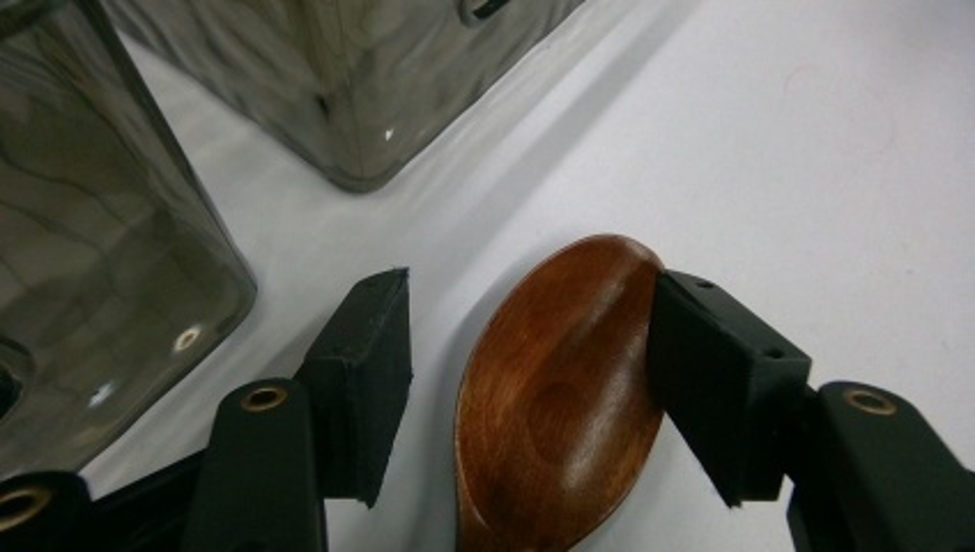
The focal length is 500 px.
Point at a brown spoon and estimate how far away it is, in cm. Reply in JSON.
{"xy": [557, 426], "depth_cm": 8.7}
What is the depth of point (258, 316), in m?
0.114
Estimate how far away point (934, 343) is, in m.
0.136
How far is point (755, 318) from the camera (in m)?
0.075
